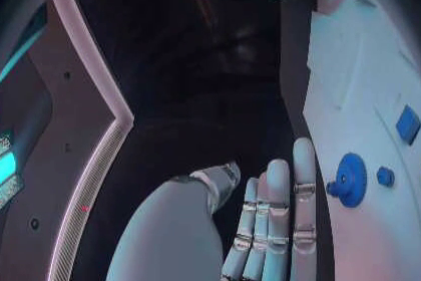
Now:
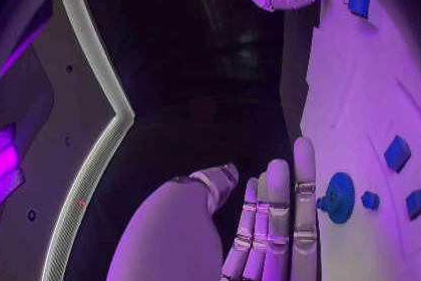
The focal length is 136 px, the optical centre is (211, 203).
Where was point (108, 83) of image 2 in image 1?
[106, 88]
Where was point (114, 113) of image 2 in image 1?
[114, 117]
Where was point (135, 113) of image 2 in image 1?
[135, 116]
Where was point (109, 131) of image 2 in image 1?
[109, 136]
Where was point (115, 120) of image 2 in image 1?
[115, 124]
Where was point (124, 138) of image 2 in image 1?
[125, 142]
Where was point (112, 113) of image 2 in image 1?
[112, 117]
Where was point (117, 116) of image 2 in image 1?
[117, 120]
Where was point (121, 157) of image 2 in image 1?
[122, 160]
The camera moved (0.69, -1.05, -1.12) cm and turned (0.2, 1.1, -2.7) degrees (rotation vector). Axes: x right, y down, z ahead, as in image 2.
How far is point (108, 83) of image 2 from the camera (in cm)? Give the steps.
Match in image 1: (106, 88)
Lens distortion: too large to triangulate
Depth by eye: about 95.3 cm
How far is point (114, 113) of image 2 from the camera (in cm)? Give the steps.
Match in image 1: (114, 117)
Lens distortion: too large to triangulate
Depth by eye: about 111.2 cm
